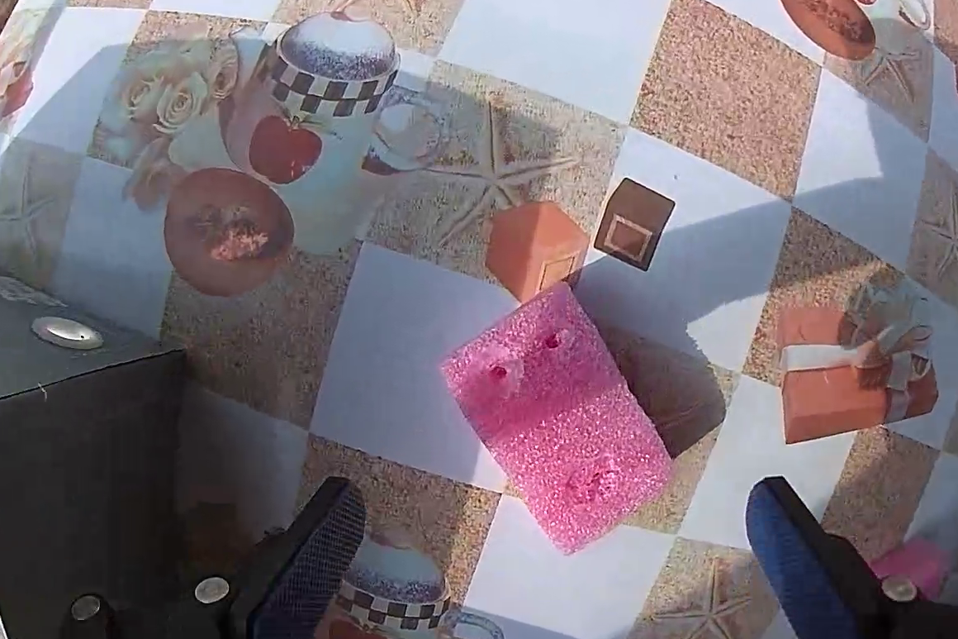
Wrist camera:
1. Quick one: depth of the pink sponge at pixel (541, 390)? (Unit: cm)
roughly 13.8 cm
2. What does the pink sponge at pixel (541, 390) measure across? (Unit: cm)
roughly 4.2 cm
